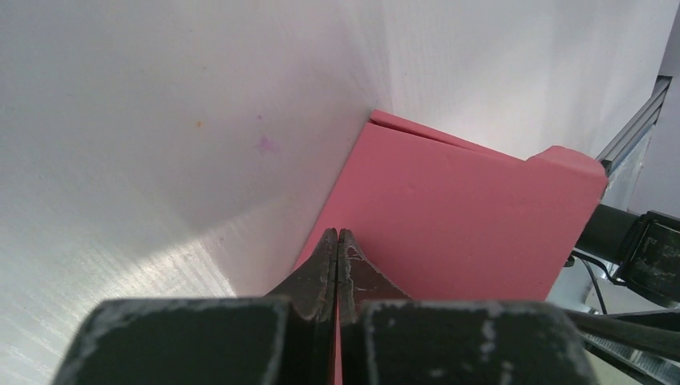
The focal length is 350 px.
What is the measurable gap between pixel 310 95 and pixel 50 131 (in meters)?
0.090

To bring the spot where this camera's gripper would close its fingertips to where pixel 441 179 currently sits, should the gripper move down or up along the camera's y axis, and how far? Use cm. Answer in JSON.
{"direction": "up", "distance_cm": 2.4}

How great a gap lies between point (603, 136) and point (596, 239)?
0.440 ft

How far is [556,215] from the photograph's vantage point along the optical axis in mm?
126

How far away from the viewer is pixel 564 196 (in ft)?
0.414

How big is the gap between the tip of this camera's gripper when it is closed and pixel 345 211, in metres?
0.018

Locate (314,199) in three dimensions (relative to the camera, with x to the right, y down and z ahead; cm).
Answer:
(-1.3, 0.3, 17.0)

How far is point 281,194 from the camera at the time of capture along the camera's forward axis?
156 mm

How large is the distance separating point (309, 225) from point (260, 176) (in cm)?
4.0

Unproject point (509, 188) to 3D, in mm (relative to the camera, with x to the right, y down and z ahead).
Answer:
(66, -2, 134)

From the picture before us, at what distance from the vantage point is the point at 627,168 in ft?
1.870

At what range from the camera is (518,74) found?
248 mm

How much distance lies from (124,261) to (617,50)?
468 millimetres

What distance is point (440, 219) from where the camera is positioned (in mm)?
142

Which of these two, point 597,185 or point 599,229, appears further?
point 599,229

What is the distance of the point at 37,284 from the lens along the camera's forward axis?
10.9 centimetres

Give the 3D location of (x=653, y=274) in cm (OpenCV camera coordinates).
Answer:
(32.1, 8.3, 35.2)

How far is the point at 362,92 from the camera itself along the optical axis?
6.51 inches

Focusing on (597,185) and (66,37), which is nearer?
(66,37)

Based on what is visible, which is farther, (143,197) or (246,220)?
(246,220)

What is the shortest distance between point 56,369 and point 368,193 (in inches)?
5.36

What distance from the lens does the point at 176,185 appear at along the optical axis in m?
0.126

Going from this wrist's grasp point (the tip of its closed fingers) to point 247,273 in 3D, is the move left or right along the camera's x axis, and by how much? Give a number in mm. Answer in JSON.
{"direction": "left", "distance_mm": 42}

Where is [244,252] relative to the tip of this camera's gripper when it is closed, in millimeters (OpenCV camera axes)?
(-42, 8, 6)

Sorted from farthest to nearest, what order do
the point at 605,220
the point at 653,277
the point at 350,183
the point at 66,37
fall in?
the point at 605,220
the point at 653,277
the point at 350,183
the point at 66,37

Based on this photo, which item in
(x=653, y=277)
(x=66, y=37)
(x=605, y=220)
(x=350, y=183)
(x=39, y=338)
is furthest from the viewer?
(x=605, y=220)

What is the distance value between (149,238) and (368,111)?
0.366ft
